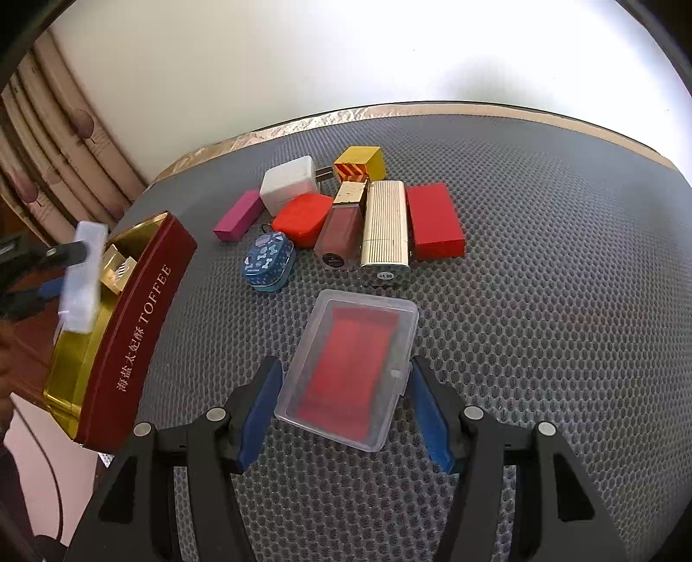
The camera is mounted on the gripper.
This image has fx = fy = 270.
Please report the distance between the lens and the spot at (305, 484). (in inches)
roughly 5.1 inches

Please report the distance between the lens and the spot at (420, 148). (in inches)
roughly 11.3 inches

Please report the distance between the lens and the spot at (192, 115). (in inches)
roughly 17.4 inches

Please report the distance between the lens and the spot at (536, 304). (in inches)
roughly 6.2 inches

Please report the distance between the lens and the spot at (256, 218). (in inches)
roughly 10.5 inches

